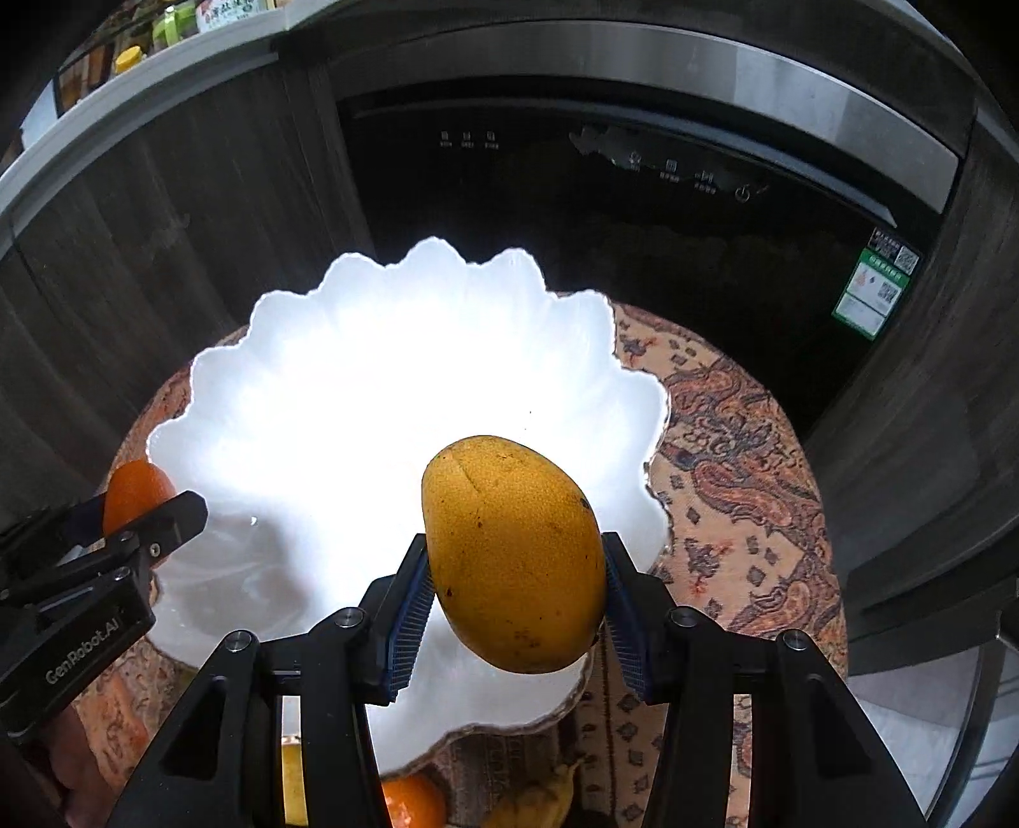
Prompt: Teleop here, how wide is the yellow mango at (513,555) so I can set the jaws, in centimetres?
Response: Maybe 4.6 cm.

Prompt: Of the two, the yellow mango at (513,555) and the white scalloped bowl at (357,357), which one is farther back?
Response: The white scalloped bowl is further.

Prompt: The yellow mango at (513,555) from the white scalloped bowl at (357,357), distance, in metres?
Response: Around 0.202 m, point to point.

